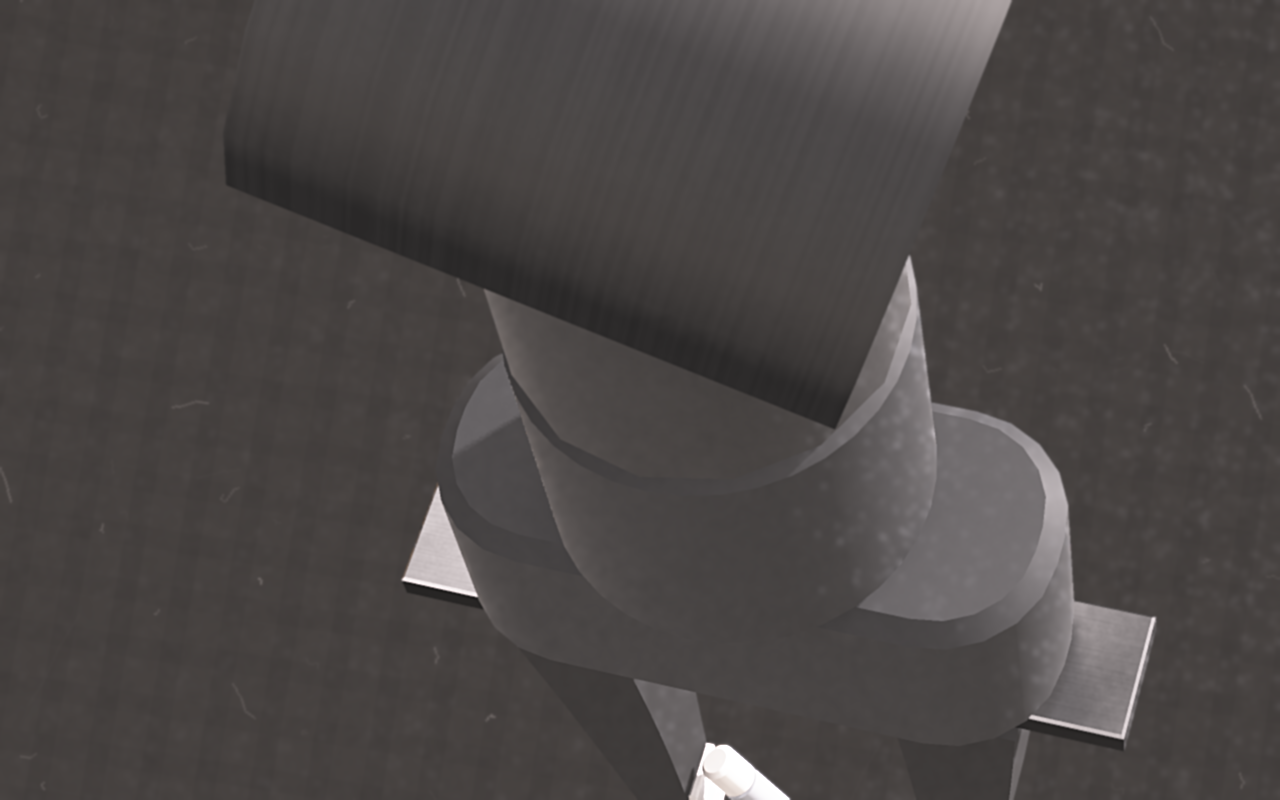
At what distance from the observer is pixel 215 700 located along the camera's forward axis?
1.54 m

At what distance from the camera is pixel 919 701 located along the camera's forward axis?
58.9cm

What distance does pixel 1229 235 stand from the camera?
5.146 ft

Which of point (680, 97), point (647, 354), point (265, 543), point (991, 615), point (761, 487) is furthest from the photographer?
point (265, 543)

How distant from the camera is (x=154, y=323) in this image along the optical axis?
5.129 ft

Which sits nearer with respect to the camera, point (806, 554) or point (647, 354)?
point (647, 354)

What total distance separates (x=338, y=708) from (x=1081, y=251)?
380mm

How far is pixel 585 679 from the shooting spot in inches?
25.68

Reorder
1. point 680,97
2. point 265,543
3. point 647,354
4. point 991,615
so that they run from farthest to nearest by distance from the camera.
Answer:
point 265,543 → point 991,615 → point 647,354 → point 680,97

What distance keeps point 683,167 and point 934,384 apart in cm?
112.5

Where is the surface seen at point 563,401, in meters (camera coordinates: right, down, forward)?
(-0.011, 0.000, 0.518)

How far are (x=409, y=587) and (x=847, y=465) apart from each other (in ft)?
0.43

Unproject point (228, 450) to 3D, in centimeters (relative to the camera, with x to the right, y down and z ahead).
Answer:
(-17.9, 2.2, 155.7)

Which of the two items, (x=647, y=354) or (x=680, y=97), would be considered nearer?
(x=680, y=97)

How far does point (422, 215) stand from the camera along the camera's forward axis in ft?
1.51

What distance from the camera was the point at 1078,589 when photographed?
5.089 feet

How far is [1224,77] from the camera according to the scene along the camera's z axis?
62.05 inches

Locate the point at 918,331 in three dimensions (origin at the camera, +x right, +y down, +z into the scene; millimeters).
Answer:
(42, -10, 540)

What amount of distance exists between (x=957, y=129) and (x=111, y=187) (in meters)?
1.17

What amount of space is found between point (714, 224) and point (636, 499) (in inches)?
3.72

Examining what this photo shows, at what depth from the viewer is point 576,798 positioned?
1.54m

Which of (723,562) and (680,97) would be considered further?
(723,562)

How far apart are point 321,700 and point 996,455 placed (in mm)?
990
